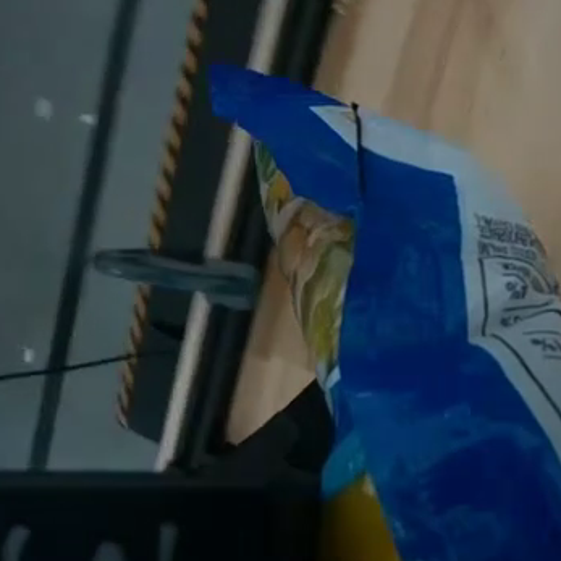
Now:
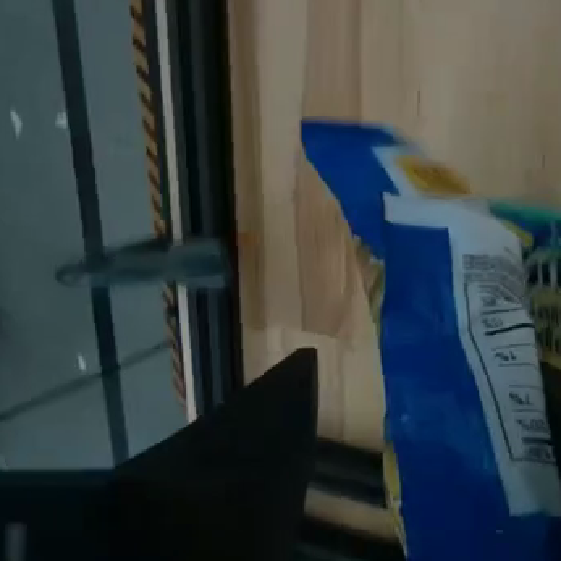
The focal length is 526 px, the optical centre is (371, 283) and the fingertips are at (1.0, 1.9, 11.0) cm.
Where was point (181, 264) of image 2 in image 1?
[223, 278]
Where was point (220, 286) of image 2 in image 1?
[241, 308]
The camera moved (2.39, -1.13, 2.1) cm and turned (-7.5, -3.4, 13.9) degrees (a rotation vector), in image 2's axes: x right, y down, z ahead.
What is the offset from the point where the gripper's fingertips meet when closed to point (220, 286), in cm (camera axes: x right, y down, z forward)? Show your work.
Same point in image 1: (241, 308)
Lens distortion: small
Corrected for the turn = (241, 308) rotated by (7.5, 3.4, -13.9) degrees = (275, 266)
Shift in x = 275 − 220 = 55 px
Pixels from centre = 275 − 371 = -96 px
Depth = (focal length × move right − pixels from centre × move ahead) / shift = (526 × 2.39 − (-96) × 2.1) / 55 = (1257.14 − (-201.6)) / 55 = 1458.74 / 55 = 26.5 cm
Right of the camera = (x − centre x) × depth / focal length = (220 − 371) × 26.5 / 526 = -7.6 cm
Down from the camera = (y − centre y) × depth / focal length = (286 − 283) × 26.5 / 526 = 0.2 cm
From the fingertips = (right, down, depth) − fingertips = (-7.6, 0.2, 26.5) − (1.0, 1.9, 11.0) = (-8.6, -1.7, 15.5) cm
Between the fingers? no
